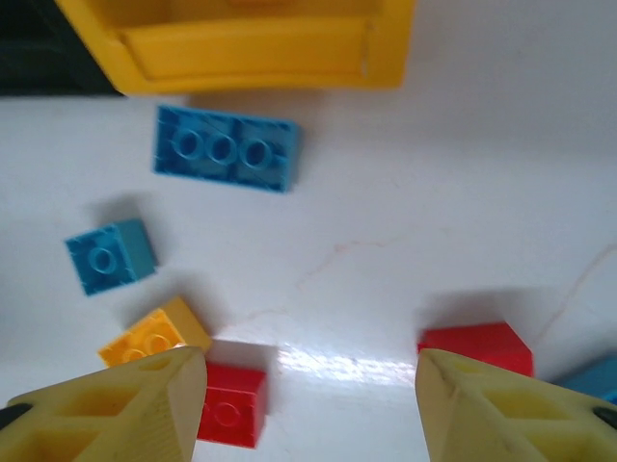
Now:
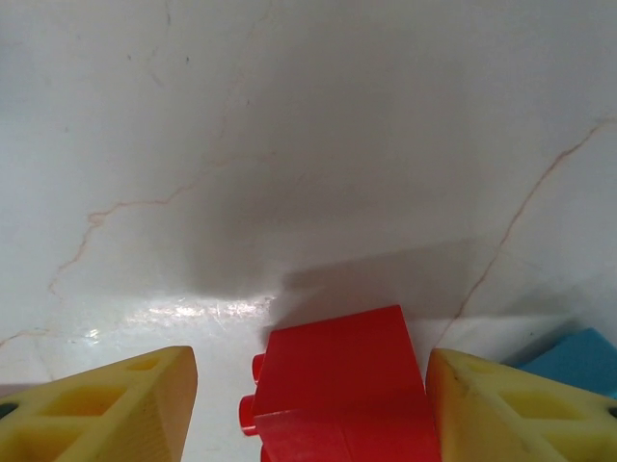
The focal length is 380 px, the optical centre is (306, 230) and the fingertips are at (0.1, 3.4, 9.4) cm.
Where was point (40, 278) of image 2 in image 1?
[292, 278]
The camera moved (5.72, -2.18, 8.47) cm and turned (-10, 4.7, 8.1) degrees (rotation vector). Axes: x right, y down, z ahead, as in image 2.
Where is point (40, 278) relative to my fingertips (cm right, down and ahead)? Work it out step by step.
Match in image 1: (292, 278)
Lens distortion: small
With the camera's turn undone = (292, 278) rotated by (10, -4.7, -8.1) degrees = (263, 215)
Disparity in x = 263 - 40 = 223 px
Pixels from centre = 263 - 306 = -43 px
Depth = (focal length × move right - pixels from centre × move ahead) / disparity = (380 × 5.72 - (-43) × 8.47) / 223 = (2173.6 - (-364.21)) / 223 = 2537.81 / 223 = 11.4 cm
Right of the camera = (x - centre x) × depth / focal length = (40 - 306) × 11.4 / 380 = -8.0 cm
Down from the camera = (y - centre y) × depth / focal length = (278 - 230) × 11.4 / 380 = 1.4 cm
From the fingertips = (right, down, depth) - fingertips = (-8.0, 1.4, 11.4) - (0.1, 3.4, 9.4) = (-8.1, -2.0, 2.0) cm
Is that point where the fingertips would close? no
